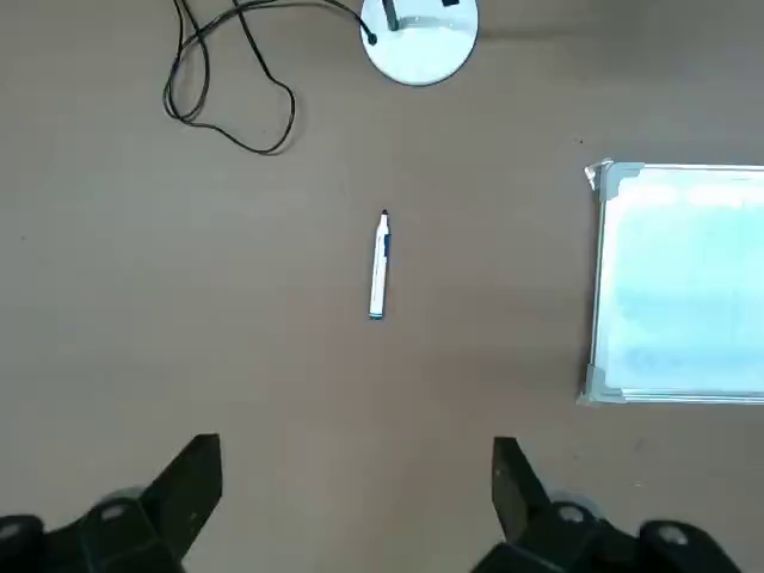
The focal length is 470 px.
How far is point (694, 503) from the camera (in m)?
0.603
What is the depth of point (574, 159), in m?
0.564
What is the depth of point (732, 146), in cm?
55.6
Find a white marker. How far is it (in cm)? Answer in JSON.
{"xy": [383, 232], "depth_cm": 57.6}
